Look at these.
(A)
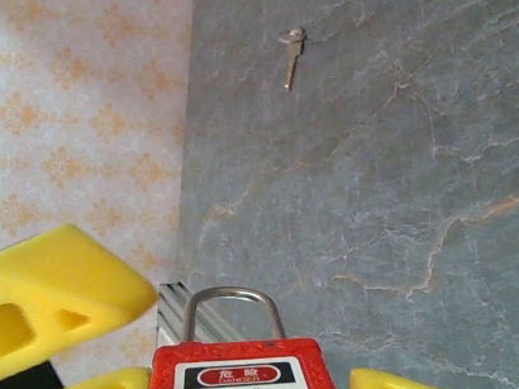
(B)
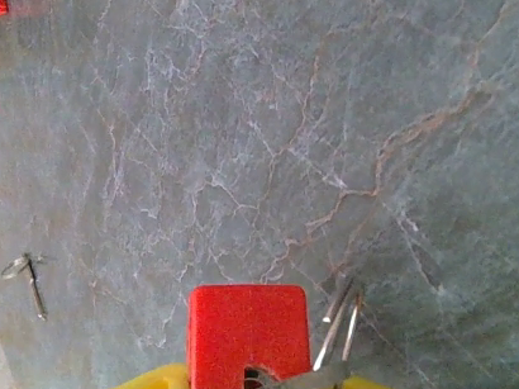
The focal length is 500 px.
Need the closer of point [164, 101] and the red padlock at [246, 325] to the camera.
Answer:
the red padlock at [246, 325]
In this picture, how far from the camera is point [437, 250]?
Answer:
3.7 inches
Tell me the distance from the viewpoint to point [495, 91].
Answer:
3.1 inches
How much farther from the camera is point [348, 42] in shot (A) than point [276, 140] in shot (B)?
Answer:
9.3 inches
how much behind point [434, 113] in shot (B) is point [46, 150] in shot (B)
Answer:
7.2 inches
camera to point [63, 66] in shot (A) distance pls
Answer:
27.6 inches
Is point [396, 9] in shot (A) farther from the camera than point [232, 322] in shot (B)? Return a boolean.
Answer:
true
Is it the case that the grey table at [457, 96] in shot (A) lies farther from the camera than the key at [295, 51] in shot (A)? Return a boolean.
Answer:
false
